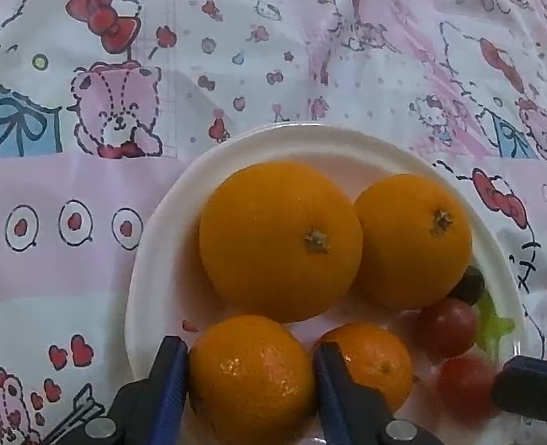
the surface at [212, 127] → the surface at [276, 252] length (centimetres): 8
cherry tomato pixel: [445, 328]
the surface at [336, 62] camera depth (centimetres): 24
